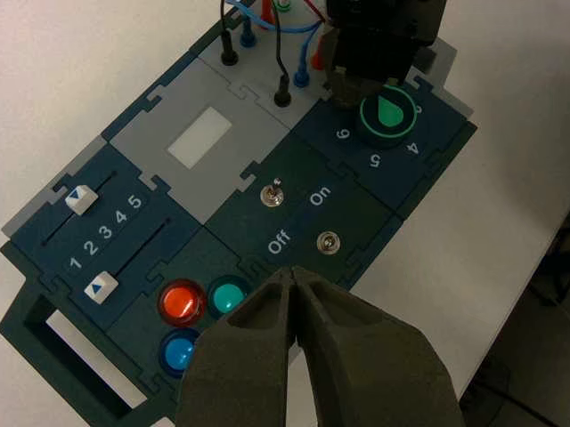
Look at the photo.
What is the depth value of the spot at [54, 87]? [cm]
Roughly 38.2 centimeters from the viewpoint.
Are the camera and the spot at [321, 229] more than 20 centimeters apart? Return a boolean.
True
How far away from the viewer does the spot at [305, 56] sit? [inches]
11.2 inches or so.
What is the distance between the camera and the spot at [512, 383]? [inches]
It's about 20.4 inches away.
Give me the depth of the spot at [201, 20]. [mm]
408 millimeters, roughly.
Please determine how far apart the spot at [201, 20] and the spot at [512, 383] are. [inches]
My estimate is 23.4 inches.
